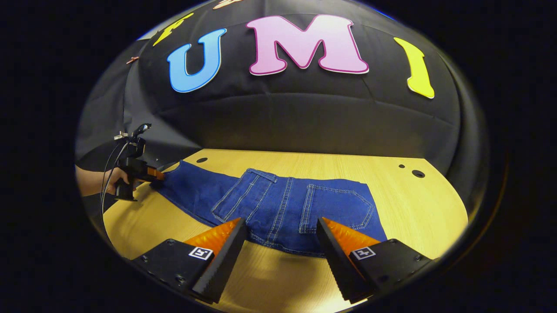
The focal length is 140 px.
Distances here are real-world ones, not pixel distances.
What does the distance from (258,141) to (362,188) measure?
0.443 metres

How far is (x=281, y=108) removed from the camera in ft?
1.494

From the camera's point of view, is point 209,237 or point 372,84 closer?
point 209,237

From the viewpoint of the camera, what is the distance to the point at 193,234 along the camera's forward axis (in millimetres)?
195

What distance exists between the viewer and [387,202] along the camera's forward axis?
0.818ft

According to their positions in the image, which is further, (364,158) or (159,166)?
(159,166)

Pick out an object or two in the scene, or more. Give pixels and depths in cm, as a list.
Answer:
- jeans [278, 204]: 25.0 cm

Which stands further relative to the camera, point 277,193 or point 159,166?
point 159,166

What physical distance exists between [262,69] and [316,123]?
28.5 centimetres

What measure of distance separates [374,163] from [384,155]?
0.108 m

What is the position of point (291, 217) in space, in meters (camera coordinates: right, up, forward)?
(0.020, -0.112, 0.222)

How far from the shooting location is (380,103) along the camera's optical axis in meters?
0.344

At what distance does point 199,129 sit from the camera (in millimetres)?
599

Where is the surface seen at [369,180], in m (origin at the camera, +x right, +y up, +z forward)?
(0.267, -0.068, 0.351)

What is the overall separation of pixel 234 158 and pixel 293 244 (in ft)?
1.565

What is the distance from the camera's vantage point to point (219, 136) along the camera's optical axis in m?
0.609

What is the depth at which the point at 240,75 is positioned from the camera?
0.397 meters

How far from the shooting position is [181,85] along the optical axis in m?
0.409
